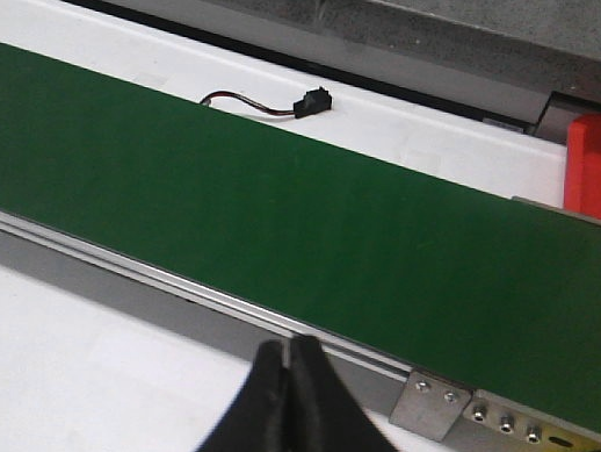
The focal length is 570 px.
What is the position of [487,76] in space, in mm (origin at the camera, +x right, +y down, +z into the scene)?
(171, -137, 532)

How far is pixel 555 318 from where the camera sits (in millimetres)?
339

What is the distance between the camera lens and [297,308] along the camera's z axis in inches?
12.91

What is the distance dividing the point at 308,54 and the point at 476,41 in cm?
16.8

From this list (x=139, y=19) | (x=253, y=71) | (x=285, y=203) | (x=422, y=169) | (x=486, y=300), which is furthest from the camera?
(x=139, y=19)

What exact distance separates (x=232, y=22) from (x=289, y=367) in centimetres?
54.8

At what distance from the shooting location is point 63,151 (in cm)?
39.5

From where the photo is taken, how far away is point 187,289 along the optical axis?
1.103 feet

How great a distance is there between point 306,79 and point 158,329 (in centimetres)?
31.1

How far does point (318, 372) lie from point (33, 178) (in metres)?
0.339

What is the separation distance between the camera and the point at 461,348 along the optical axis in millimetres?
321

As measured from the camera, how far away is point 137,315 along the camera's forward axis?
396 mm

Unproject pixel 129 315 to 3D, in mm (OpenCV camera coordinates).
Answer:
(-119, 62, 395)

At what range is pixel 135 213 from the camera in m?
0.364

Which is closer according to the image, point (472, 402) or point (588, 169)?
point (472, 402)

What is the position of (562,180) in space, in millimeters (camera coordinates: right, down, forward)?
(231, -40, 517)

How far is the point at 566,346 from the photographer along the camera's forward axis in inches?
12.87

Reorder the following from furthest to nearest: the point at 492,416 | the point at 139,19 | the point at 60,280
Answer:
the point at 139,19, the point at 60,280, the point at 492,416

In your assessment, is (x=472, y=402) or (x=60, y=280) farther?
(x=60, y=280)

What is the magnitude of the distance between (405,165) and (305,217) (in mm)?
174

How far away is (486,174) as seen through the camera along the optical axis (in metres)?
0.514

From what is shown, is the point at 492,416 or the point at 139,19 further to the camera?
the point at 139,19

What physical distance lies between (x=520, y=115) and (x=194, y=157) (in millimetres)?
332
